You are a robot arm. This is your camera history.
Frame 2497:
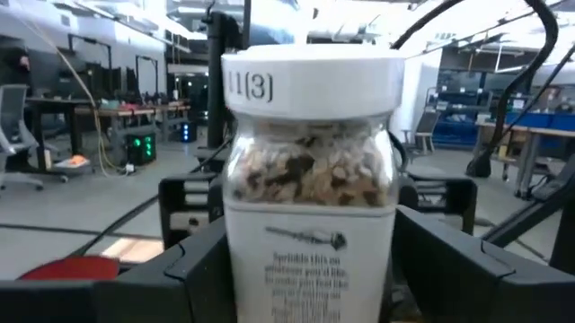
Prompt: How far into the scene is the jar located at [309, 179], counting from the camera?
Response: 0.2 ft

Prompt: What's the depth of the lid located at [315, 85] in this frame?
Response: 0.2 ft

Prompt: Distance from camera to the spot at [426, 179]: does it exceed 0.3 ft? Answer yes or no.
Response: yes

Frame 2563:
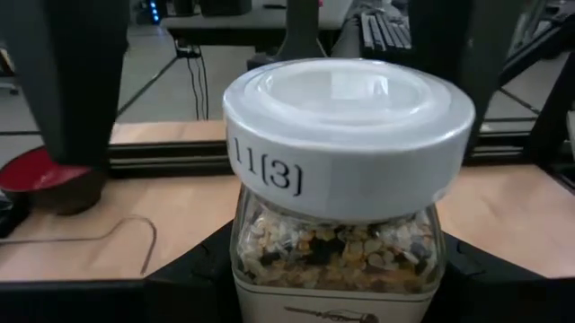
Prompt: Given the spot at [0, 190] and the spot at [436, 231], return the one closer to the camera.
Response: the spot at [436, 231]

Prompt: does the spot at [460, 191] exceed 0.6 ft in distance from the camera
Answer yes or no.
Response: yes

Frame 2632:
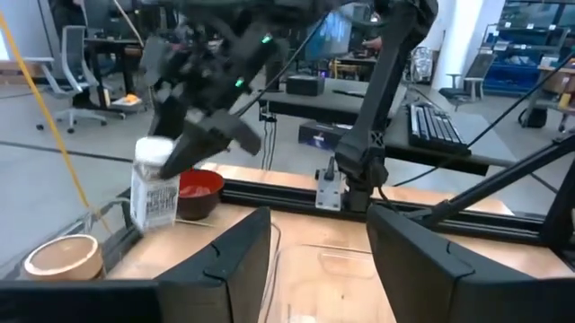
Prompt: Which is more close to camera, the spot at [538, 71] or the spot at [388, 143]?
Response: the spot at [388, 143]

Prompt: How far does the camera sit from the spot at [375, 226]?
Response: 0.3 ft

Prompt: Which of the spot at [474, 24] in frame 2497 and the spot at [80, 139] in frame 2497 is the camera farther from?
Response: the spot at [474, 24] in frame 2497

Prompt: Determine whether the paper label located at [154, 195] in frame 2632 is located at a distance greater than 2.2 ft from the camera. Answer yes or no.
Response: no

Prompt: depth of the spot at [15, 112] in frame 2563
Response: 8.4 ft

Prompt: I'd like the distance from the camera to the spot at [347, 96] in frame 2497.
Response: 0.2 ft

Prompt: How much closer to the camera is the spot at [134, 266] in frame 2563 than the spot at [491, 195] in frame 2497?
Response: 11.8 ft

